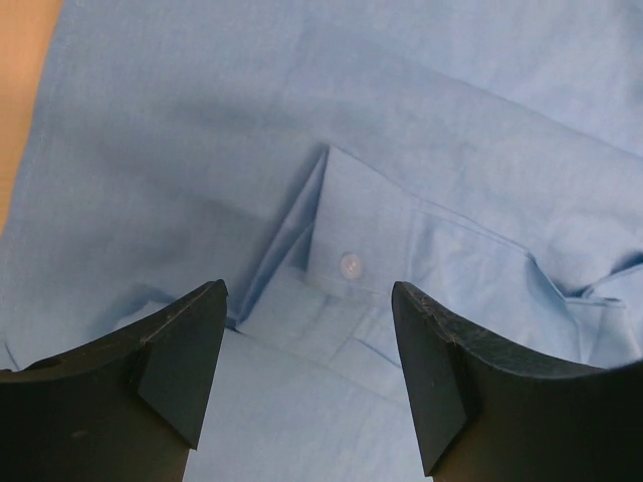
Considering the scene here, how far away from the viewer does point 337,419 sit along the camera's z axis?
217 millimetres

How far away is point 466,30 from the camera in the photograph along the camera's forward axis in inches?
7.44

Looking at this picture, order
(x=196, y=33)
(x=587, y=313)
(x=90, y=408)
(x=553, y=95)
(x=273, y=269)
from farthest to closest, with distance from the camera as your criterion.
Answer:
1. (x=587, y=313)
2. (x=553, y=95)
3. (x=273, y=269)
4. (x=196, y=33)
5. (x=90, y=408)

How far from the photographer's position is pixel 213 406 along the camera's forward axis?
187 mm

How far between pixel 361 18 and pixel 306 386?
177mm

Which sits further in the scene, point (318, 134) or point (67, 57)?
point (318, 134)

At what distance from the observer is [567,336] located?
0.26 metres

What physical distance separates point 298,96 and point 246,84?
0.02 m

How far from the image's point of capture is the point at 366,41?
6.82 inches

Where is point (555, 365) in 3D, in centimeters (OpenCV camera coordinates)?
(4.1, 2.1, 7.0)

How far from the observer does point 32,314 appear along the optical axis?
0.488 feet

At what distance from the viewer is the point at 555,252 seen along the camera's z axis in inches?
9.66

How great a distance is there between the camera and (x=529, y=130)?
21.4 cm

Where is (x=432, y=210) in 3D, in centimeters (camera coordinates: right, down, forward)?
(5.7, -1.9, 20.7)

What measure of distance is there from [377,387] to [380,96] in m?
0.15

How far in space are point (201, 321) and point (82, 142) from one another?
8.7 cm

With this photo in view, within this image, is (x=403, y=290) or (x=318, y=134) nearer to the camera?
(x=403, y=290)
